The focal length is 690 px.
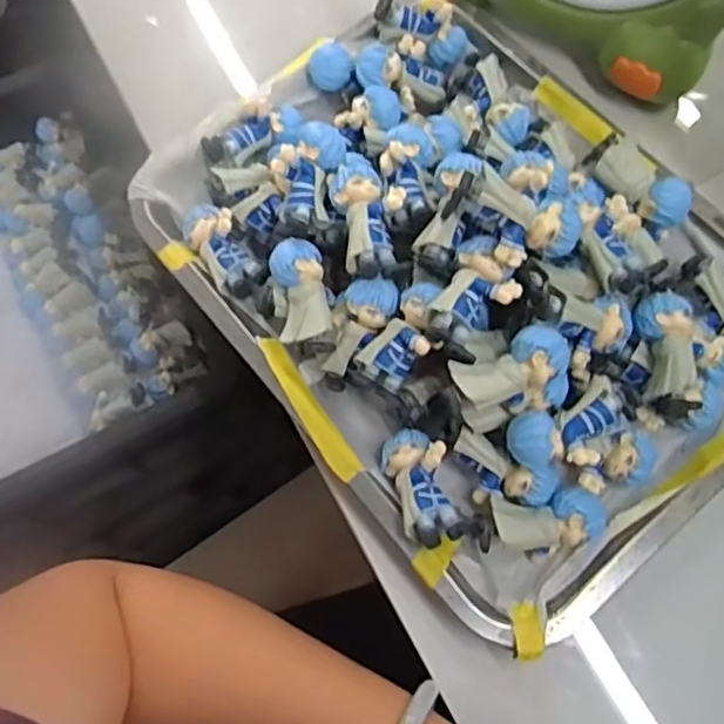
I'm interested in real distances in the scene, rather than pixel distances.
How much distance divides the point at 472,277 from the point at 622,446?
0.379 feet

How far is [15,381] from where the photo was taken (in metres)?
0.63

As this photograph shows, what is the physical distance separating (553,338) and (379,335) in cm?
8.5

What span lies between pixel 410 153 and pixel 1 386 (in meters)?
0.46

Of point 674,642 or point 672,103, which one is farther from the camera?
point 674,642

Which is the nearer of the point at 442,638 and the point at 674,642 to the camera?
the point at 442,638

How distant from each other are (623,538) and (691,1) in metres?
0.29

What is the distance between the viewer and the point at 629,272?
338 millimetres

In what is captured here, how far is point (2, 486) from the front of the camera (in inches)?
22.38

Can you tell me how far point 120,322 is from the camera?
0.64m

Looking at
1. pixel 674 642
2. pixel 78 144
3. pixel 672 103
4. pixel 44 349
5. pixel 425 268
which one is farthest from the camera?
pixel 78 144

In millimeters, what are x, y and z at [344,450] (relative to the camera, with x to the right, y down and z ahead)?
(-9, 45, 356)

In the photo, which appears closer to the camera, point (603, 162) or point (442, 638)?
point (442, 638)

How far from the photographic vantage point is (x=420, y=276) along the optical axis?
358 mm

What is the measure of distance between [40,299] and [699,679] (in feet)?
2.18

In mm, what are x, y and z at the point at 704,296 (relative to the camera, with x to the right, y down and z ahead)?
(186, -36, 377)

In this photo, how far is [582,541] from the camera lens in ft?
1.10

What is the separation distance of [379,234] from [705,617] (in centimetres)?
42.0

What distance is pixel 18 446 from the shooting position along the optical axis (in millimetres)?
618

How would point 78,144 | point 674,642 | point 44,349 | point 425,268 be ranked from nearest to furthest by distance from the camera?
point 425,268
point 674,642
point 44,349
point 78,144

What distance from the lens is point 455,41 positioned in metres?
0.44

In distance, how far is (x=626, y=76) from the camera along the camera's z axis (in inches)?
16.55

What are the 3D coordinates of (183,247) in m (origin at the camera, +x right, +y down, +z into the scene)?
(-0.103, -0.066, 0.398)
